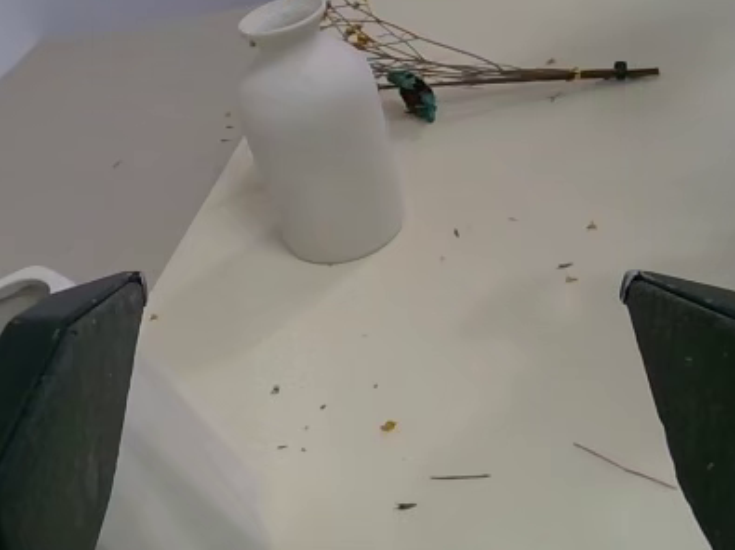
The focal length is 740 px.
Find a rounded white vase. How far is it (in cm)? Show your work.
Pixel: (315, 123)
Edge pixels: (280, 1), (352, 259)
Size in pixels = sqrt((352 - 280)^2 + (259 - 1)^2) = 268 px
Physical size: about 14.8 cm
Depth = focal length * physical size / size in pixels = 740 * 14.8 / 268 = 40.9 cm
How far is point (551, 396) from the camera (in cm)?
31.6
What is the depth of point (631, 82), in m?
0.493
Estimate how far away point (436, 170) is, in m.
0.477
